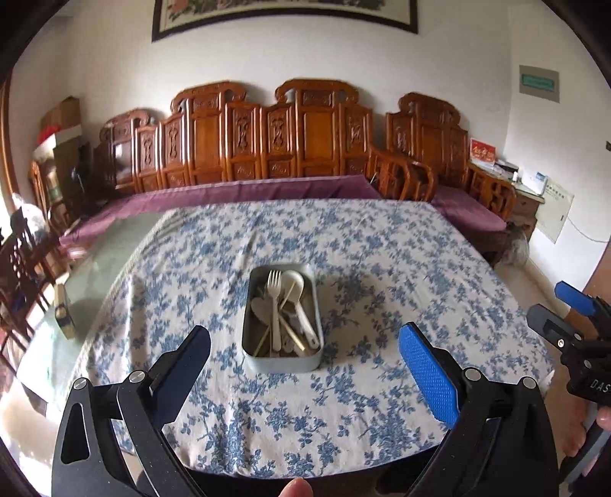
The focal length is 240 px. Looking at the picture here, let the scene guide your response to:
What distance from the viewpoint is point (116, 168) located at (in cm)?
125.0

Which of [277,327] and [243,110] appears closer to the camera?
[277,327]

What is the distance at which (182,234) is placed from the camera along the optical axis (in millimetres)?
665

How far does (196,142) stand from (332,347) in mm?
1467

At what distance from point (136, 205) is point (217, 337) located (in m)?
1.295

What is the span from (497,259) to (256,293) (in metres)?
1.523

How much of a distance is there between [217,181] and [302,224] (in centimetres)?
96.8

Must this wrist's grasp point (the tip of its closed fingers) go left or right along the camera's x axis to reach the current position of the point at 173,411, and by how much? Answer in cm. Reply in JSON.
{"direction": "left", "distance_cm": 5.3}

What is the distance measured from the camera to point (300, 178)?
1.372m

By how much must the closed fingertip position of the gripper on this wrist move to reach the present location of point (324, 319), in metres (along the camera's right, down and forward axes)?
(0.037, 0.077, 0.300)

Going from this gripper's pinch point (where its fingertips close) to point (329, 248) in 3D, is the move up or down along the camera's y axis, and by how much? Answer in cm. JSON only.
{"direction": "up", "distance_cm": 6.5}

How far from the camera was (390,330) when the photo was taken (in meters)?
0.406

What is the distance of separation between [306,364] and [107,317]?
0.466 m

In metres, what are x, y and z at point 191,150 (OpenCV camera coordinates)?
(-0.740, -0.711, 1.275)

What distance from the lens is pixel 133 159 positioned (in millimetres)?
1236

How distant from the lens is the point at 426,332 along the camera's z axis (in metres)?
0.394

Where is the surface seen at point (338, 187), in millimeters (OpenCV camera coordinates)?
(183, -398, 1244)

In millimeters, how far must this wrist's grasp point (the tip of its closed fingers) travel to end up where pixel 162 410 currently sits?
89

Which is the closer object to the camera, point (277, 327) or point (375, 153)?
point (277, 327)

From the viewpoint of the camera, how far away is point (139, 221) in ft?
2.469

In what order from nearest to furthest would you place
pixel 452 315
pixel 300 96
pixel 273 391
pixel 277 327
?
pixel 273 391 → pixel 277 327 → pixel 452 315 → pixel 300 96

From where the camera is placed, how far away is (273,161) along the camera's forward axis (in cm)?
135.4

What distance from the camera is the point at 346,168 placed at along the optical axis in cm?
140.4

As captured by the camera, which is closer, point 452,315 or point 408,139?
point 452,315

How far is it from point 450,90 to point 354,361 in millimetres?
1888

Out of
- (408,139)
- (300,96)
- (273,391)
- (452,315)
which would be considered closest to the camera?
(273,391)

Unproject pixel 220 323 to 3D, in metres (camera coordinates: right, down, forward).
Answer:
(-0.162, 0.119, 0.415)
